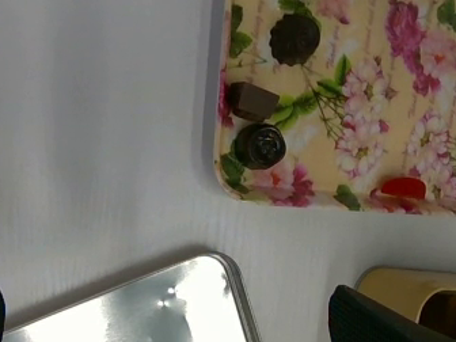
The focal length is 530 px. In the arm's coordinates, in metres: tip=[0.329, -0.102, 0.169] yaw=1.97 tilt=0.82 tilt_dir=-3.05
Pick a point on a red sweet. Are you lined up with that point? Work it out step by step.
Red sweet: pixel (401, 186)
Spot straight below the gripper: (82, 241)
Error right in the picture ≈ 0.207 m
Error up in the picture ≈ 0.029 m
Picture right, in the arm's axes = (cos(yaw), sin(yaw)) = (cos(1.97), sin(1.97)) = (-0.389, 0.921)
Picture up, in the arm's axes = (-sin(yaw), cos(yaw)) = (-0.921, -0.389)
Move = error right × picture right + error up × picture up = 0.207 × (-0.389, 0.921) + 0.029 × (-0.921, -0.389) = (-0.107, 0.179) m
Target = tip + move = (0.329, -0.102) + (-0.107, 0.179) = (0.222, 0.077) m
Length of the move = √((-0.107)² + 0.179²) = 0.209 m
Lined up (within 0.02 m)? 0.209 ≥ 0.02, so no
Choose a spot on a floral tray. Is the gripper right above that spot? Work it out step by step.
Floral tray: pixel (401, 94)
Spot straight below the gripper: (82, 241)
Error right in the picture ≈ 0.205 m
Error up in the picture ≈ 0.088 m
Picture right, in the arm's axes = (cos(yaw), sin(yaw)) = (cos(1.97), sin(1.97)) = (-0.389, 0.921)
Picture up, in the arm's axes = (-sin(yaw), cos(yaw)) = (-0.921, -0.389)
Move = error right × picture right + error up × picture up = 0.205 × (-0.389, 0.921) + 0.088 × (-0.921, -0.389) = (-0.161, 0.155) m
Target = tip + move = (0.329, -0.102) + (-0.161, 0.155) = (0.168, 0.053) m
Length of the move = √((-0.161)² + 0.155²) = 0.223 m
Lined up (within 0.02 m)? 0.223 ≥ 0.02, so no
